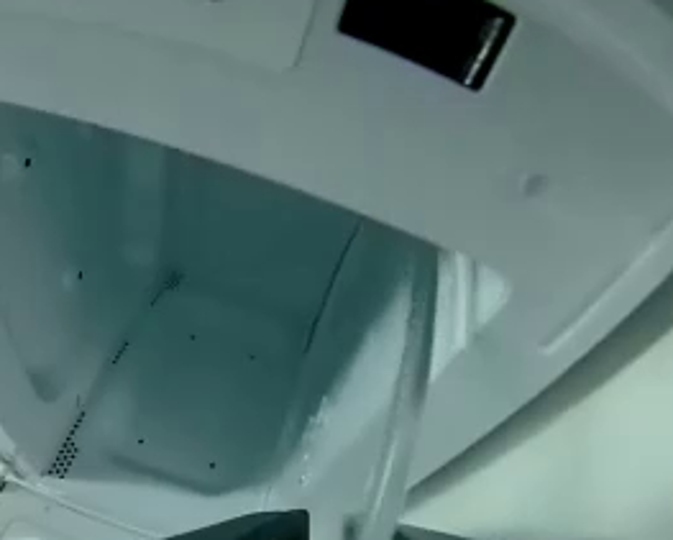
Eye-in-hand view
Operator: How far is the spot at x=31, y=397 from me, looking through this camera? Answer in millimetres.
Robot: 211
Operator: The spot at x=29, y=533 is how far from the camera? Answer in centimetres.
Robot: 19.7
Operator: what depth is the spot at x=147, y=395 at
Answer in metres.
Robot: 0.311
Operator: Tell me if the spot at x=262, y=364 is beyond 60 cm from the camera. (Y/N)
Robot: N.
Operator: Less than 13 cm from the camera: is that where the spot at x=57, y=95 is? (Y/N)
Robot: Y.
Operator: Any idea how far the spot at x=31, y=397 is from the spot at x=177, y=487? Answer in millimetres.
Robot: 131
